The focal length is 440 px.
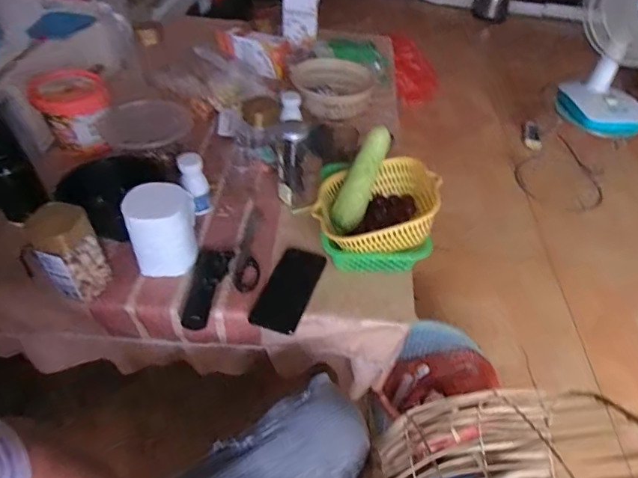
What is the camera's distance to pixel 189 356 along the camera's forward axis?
798 mm

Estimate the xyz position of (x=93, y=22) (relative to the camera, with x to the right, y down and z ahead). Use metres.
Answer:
(-0.570, -0.552, 1.179)

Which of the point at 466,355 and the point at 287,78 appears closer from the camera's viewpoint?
the point at 466,355

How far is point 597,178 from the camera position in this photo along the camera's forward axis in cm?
158.2

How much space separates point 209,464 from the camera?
1.651 ft

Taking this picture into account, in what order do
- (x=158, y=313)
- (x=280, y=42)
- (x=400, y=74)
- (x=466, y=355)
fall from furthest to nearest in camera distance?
(x=400, y=74) > (x=280, y=42) > (x=466, y=355) > (x=158, y=313)

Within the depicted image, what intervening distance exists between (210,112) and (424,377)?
778 millimetres

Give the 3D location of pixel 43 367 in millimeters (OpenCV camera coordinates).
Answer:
(-462, 217, 789)

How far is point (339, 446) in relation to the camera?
517 millimetres

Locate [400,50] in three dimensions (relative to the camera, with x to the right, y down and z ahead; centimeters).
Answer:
(36.2, -83.4, 194.0)

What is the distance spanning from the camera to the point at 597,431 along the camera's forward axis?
1.546 ft

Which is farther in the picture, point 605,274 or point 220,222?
point 605,274

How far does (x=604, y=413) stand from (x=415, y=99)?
1690 mm

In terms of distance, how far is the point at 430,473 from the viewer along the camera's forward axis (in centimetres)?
78.9

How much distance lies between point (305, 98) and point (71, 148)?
505 millimetres

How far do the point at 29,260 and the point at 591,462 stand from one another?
78.9 centimetres

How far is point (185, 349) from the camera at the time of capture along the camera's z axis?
2.536 feet

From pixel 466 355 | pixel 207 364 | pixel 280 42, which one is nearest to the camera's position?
pixel 207 364

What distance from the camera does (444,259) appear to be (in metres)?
1.357

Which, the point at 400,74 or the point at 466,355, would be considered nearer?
the point at 466,355

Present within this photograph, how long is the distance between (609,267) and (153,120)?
4.202 feet

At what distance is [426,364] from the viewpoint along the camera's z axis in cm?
97.0

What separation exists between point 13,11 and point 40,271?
39.59 inches
